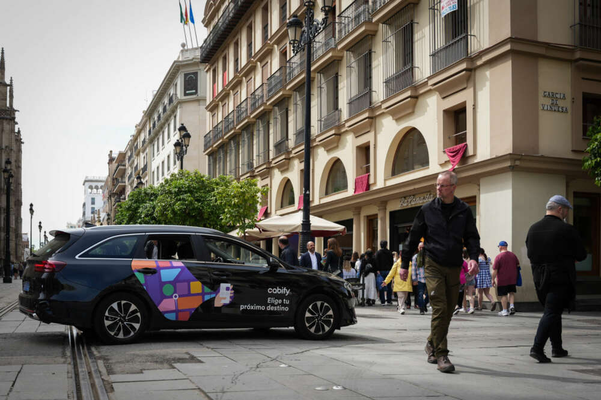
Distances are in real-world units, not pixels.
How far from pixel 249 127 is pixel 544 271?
31.9 m

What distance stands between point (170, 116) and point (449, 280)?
5686 cm

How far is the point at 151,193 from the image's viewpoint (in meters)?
39.6

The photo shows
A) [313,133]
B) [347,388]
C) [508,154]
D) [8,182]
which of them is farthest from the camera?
[8,182]

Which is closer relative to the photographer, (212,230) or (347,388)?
(347,388)

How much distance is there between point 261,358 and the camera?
7613mm

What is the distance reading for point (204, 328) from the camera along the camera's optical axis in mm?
9430

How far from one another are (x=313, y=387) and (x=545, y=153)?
13.6m

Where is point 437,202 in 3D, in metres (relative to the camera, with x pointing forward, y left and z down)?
(7.20, -1.44, 0.03)

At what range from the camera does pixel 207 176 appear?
33.4 metres

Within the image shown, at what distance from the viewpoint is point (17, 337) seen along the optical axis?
9664mm

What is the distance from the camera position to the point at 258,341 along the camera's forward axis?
948 cm

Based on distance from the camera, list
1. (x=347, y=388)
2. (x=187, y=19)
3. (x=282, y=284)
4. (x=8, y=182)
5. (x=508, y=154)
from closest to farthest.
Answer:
1. (x=347, y=388)
2. (x=282, y=284)
3. (x=508, y=154)
4. (x=8, y=182)
5. (x=187, y=19)

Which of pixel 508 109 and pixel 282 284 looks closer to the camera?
pixel 282 284

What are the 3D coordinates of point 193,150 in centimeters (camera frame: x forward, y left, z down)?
(5762, 900, -418)

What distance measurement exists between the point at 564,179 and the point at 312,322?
35.9ft

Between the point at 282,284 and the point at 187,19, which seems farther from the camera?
the point at 187,19

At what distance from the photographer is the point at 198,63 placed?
57875mm

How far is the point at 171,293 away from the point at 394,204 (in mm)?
15053

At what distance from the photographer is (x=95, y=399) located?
17.6ft

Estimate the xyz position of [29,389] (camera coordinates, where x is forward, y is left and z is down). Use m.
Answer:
(5.75, 2.27, 1.58)

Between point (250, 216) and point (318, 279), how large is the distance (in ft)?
59.3

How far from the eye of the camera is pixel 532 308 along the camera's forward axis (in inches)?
687
